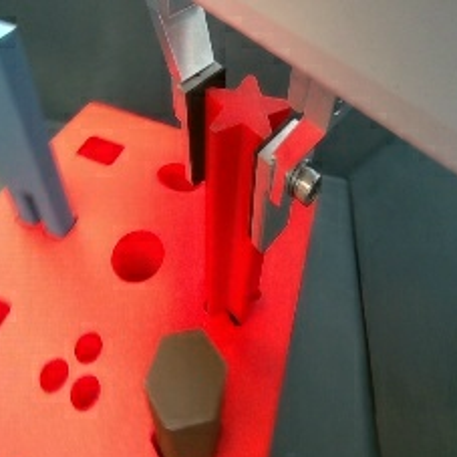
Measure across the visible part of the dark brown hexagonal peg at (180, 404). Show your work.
True span ≈ 2.6 cm
Opposite edges: (149, 404), (220, 404)
Span in pixels = 220 − 149 = 71 px
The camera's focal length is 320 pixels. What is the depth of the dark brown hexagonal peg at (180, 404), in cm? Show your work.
Depth = focal length × true span ÷ span in pixels = 320 × 2.6 ÷ 71 = 11.7 cm
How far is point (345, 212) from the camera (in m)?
0.323
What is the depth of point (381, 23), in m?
0.059
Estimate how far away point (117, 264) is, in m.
0.223
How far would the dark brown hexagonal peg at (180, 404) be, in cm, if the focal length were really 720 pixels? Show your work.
Depth = focal length × true span ÷ span in pixels = 720 × 2.6 ÷ 71 = 26.4 cm
